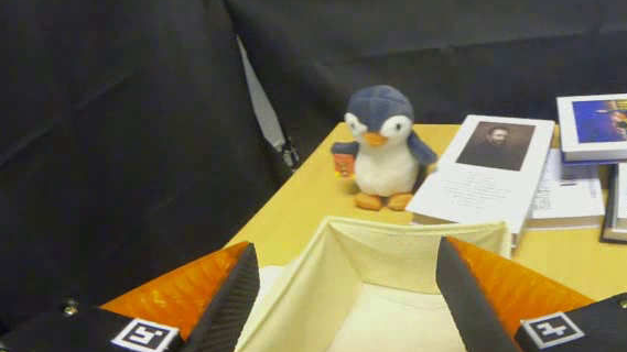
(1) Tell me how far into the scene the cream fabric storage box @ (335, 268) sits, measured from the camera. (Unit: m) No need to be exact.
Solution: roughly 0.40 metres
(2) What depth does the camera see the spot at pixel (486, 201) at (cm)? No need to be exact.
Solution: roughly 45 centimetres
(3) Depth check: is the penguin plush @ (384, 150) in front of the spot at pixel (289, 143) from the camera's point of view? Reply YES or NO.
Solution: YES
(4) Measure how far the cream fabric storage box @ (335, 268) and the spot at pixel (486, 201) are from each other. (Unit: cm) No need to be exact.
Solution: roughly 23 centimetres
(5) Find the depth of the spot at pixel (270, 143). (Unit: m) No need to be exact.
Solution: roughly 1.19 metres
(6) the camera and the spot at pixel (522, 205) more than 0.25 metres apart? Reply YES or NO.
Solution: YES
